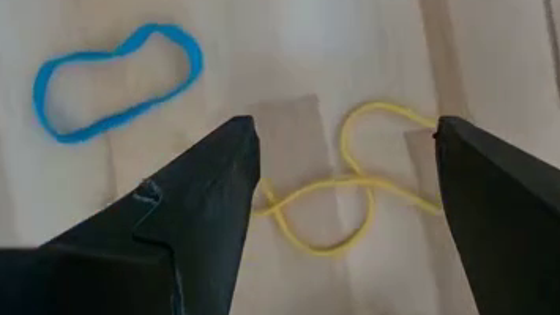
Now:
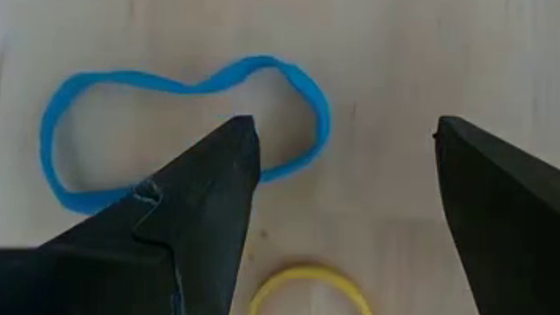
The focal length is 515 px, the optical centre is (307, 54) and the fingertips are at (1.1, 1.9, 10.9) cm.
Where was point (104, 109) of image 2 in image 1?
[68, 79]
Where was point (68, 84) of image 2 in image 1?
[43, 69]
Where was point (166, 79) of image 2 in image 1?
[97, 52]
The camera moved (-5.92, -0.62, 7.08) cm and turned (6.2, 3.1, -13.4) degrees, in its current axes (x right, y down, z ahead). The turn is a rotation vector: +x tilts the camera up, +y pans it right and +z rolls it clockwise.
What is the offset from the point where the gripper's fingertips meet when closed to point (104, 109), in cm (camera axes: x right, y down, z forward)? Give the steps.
Match in image 1: (68, 79)
Lens distortion: small
With the camera's turn undone = (68, 79) rotated by (-6.2, -3.1, 13.4) degrees = (26, 75)
Shift in x = 26 - 104 = -78 px
Pixels from centre = 26 - 307 = -281 px
Depth = (focal length · move right - pixels from centre · move ahead) / shift = (515 · (-5.92) - (-281) · 7.08) / (-78) = (-3048.8 - (-1989.48)) / (-78) = -1059.32 / (-78) = 13.6 cm
Right of the camera = (x - centre x) · depth / focal length = (104 - 307) · 13.6 / 515 = -5.4 cm
Down from the camera = (y - centre y) · depth / focal length = (109 - 54) · 13.6 / 515 = 1.5 cm
From the fingertips = (right, down, depth) - fingertips = (-5.4, 1.5, 13.6) - (1.1, 1.9, 10.9) = (-6.5, -0.4, 2.7) cm
Between the fingers? no
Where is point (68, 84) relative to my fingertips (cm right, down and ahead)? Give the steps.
Match in image 1: (43, 69)
Lens distortion: small
With the camera's turn undone = (43, 69) rotated by (-6.2, -3.1, 13.4) degrees = (4, 59)
Shift in x = 4 - 68 = -64 px
Pixels from centre = 4 - 307 = -303 px
Depth = (focal length · move right - pixels from centre · move ahead) / shift = (515 · (-5.92) - (-303) · 7.08) / (-64) = (-3048.8 - (-2145.24)) / (-64) = -903.56 / (-64) = 14.1 cm
Right of the camera = (x - centre x) · depth / focal length = (68 - 307) · 14.1 / 515 = -6.5 cm
Down from the camera = (y - centre y) · depth / focal length = (84 - 54) · 14.1 / 515 = 0.8 cm
From the fingertips = (right, down, depth) - fingertips = (-6.5, 0.8, 14.1) - (1.1, 1.9, 10.9) = (-7.6, -1.1, 3.2) cm
Between the fingers? no
